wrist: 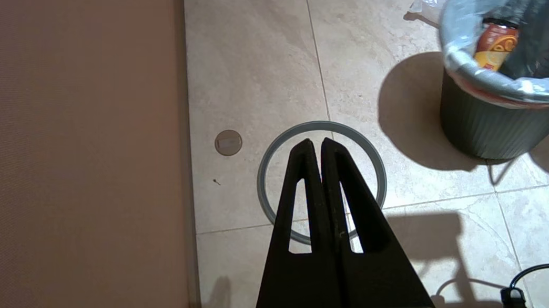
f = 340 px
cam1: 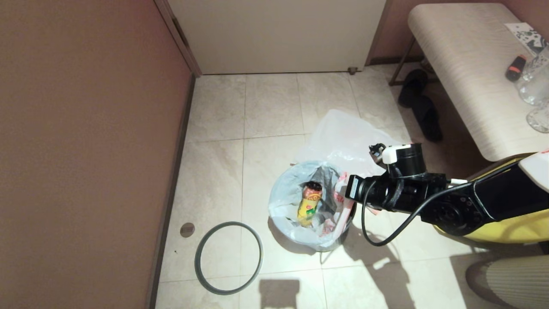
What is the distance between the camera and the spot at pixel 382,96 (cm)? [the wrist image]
about 76.2 cm
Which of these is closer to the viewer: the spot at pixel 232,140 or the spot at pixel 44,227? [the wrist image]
the spot at pixel 44,227
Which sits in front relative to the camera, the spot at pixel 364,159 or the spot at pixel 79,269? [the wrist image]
the spot at pixel 79,269
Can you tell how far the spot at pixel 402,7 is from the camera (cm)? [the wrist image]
about 84.0 cm
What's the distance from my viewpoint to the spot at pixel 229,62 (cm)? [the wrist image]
about 80.9 cm
